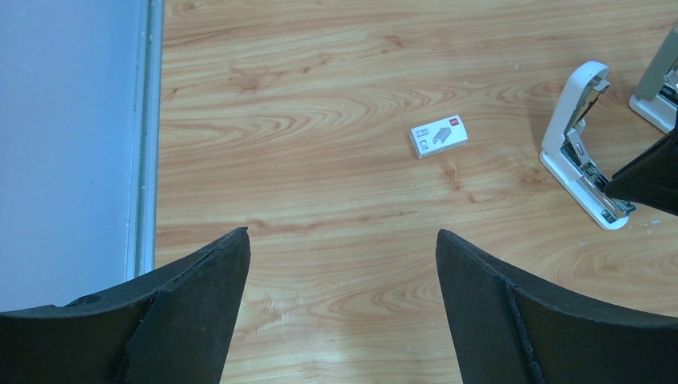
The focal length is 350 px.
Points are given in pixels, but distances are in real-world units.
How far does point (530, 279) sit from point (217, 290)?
93mm

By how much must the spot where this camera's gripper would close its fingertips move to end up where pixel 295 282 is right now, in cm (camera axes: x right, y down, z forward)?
(-4.9, 7.1, 19.9)

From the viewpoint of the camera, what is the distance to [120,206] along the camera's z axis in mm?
371

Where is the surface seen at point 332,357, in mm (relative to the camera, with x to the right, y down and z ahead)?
(-12, 154, 329)

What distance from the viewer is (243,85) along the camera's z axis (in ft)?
1.346

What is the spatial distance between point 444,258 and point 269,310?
25.2cm

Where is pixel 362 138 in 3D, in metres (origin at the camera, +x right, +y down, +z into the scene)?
(0.019, -0.063, 0.387)

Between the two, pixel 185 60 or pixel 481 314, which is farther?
pixel 185 60

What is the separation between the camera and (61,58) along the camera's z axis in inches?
13.08

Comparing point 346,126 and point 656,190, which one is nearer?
point 656,190

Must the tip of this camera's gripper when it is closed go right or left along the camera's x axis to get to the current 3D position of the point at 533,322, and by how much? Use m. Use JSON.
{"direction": "right", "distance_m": 0.042}

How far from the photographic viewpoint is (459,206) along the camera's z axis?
362mm

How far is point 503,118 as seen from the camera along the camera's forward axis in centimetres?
38.7

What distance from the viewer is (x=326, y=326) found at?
1.103ft

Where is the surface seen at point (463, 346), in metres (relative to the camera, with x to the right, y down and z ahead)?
(0.039, 0.051, 0.115)

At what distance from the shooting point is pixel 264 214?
36.8 cm

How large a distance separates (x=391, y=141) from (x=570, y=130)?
17.1 cm

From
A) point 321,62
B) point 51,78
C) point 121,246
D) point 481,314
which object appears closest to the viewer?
point 481,314

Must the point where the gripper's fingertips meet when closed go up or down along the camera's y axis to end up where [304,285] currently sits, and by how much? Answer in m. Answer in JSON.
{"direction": "down", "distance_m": 0.073}

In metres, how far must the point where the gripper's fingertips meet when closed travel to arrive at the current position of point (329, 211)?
0.217

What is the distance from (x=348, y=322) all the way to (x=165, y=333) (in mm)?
278

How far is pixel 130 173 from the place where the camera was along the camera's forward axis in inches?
15.36

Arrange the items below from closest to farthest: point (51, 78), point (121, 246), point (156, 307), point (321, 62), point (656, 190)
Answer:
1. point (156, 307)
2. point (656, 190)
3. point (51, 78)
4. point (121, 246)
5. point (321, 62)

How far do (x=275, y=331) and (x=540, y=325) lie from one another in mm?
306

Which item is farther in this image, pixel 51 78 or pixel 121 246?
pixel 121 246

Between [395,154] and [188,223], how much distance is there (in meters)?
0.236

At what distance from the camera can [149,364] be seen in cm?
7.2
